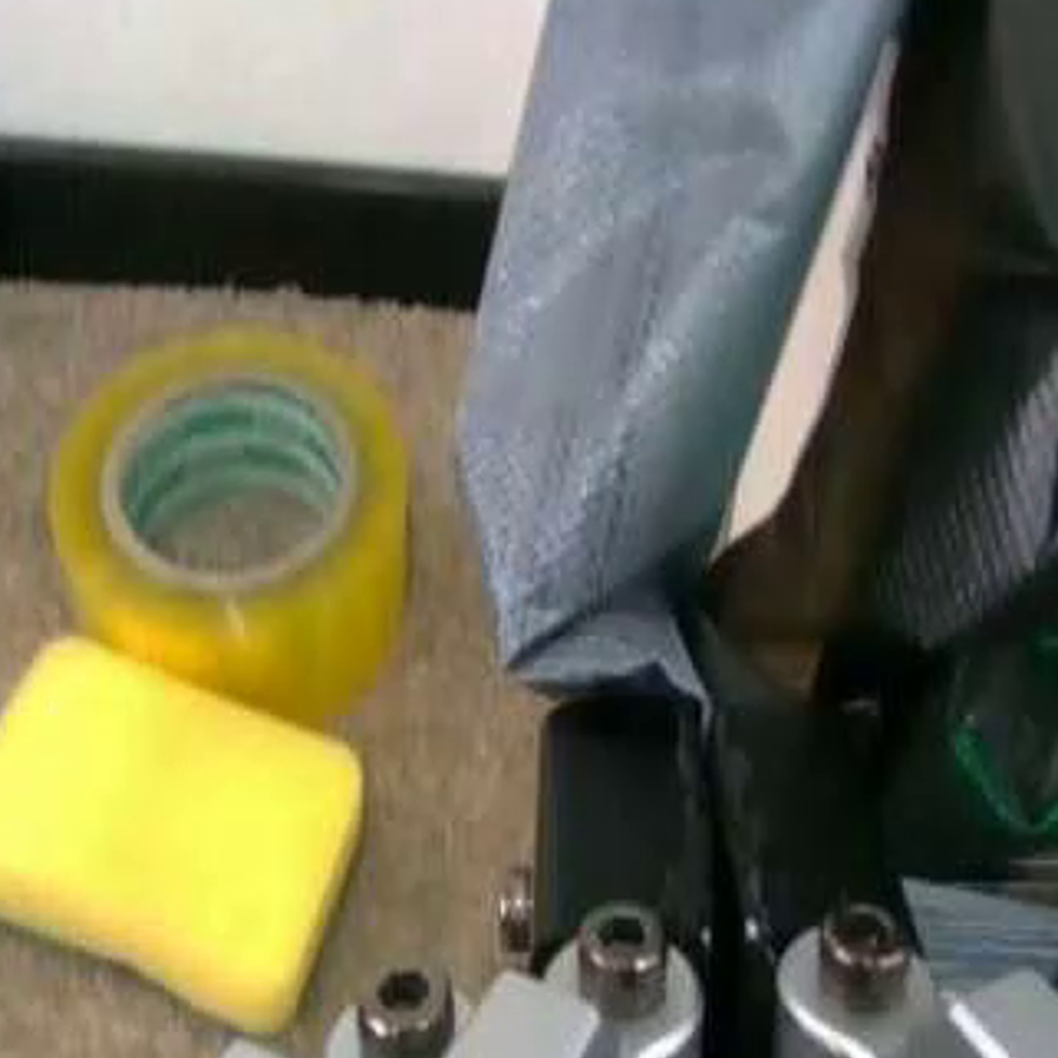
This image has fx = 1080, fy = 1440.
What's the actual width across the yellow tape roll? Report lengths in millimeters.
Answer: 128
